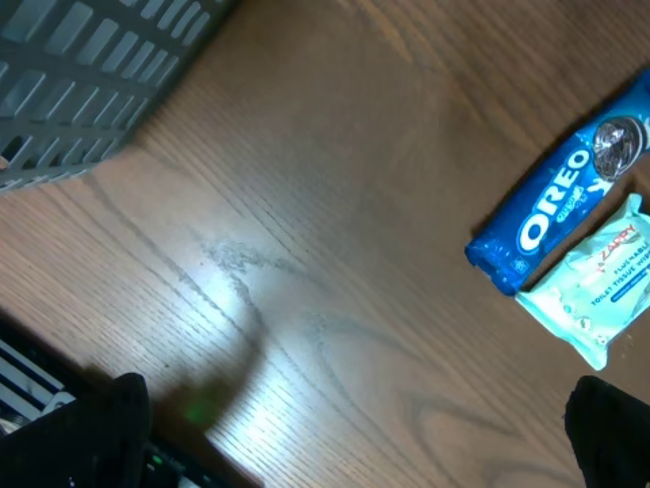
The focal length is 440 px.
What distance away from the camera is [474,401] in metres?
0.376

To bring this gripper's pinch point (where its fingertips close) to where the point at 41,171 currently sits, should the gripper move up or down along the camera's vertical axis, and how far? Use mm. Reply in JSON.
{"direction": "up", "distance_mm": 76}

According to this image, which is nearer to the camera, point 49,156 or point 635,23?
point 49,156

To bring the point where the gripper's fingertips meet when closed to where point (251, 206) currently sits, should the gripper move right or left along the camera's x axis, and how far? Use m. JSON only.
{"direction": "left", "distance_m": 0.066}

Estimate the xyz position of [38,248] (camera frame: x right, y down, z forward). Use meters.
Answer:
(-0.242, 0.004, 0.388)

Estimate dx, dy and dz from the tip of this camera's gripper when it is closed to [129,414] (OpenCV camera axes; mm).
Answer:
(-47, 2, 1)

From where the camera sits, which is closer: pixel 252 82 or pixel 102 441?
pixel 102 441

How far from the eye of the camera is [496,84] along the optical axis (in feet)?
1.105

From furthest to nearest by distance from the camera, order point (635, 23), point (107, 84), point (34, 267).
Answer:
point (34, 267)
point (635, 23)
point (107, 84)

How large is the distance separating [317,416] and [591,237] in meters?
0.273

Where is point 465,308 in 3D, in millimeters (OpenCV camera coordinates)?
(119, 54, 365)

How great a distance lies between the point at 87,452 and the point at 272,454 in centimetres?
35.3

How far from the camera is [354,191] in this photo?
35.8 centimetres

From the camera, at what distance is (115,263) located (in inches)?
15.13

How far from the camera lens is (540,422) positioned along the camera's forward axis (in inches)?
14.71

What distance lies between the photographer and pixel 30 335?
1.313ft

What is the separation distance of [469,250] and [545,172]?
0.269 ft

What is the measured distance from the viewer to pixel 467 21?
0.332 metres

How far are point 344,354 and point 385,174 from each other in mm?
157

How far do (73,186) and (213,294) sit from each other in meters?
0.145

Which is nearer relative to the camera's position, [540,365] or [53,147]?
[53,147]

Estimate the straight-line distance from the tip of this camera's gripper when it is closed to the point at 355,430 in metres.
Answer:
0.323

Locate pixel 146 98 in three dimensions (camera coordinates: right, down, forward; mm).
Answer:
(-124, -102, 316)

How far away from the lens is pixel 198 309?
38.4 centimetres

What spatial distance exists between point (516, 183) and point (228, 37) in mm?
257

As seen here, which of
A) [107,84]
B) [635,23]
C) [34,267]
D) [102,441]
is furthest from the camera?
[34,267]

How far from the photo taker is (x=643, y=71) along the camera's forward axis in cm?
32.5
